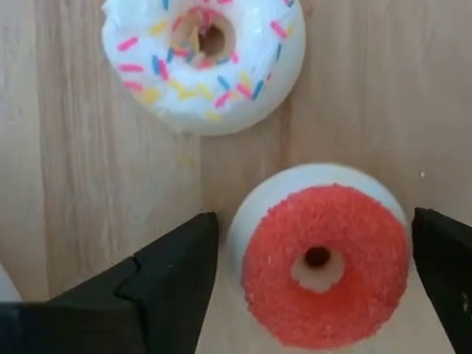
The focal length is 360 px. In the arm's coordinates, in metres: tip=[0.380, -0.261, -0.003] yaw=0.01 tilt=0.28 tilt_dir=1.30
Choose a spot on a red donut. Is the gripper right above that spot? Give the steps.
Red donut: at (325, 255)
Spot straight below the gripper: (311, 219)
Offset right in the picture ≈ 0.002 m
Offset up in the picture ≈ -0.005 m
Picture right, in the arm's axes = (cos(yaw), sin(yaw)) = (cos(0.01), sin(0.01)) = (1.000, 0.010)
Picture up, in the arm's axes = (-sin(yaw), cos(yaw)) = (-0.010, 1.000)
Move = offset right × picture right + offset up × picture up = 0.002 × (1.000, 0.010) + (-0.005) × (-0.010, 1.000) = (0.002, -0.005) m
Goal = tip + move = (0.380, -0.261) + (0.002, -0.005) = (0.382, -0.266) m
Length of the move = √(0.002² + (-0.005)²) = 0.005 m
Lined up (within 0.02 m)? 0.005 < 0.02, so yes
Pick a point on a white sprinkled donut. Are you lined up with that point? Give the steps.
White sprinkled donut: at (205, 38)
Spot straight below the gripper: (311, 219)
Offset right in the picture ≈ -0.028 m
Offset up in the picture ≈ 0.050 m
Picture right, in the arm's axes = (cos(yaw), sin(yaw)) = (cos(0.01), sin(0.01)) = (1.000, 0.010)
Picture up, in the arm's axes = (-sin(yaw), cos(yaw)) = (-0.010, 1.000)
Move = offset right × picture right + offset up × picture up = -0.028 × (1.000, 0.010) + 0.050 × (-0.010, 1.000) = (-0.029, 0.050) m
Goal = tip + move = (0.380, -0.261) + (-0.029, 0.050) = (0.351, -0.211) m
Length of the move = √((-0.029)² + 0.050²) = 0.058 m
Lined up (within 0.02 m)? 0.058 ≥ 0.02, so no
